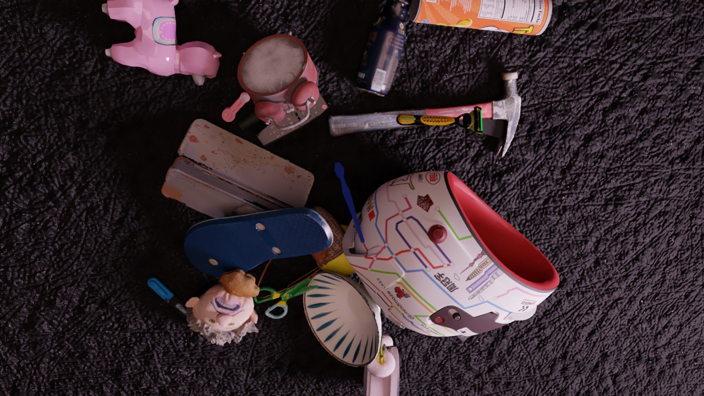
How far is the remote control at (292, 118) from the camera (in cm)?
82.1
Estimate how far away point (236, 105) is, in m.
0.778
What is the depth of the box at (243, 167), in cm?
82.5
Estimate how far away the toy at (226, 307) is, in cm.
84.2
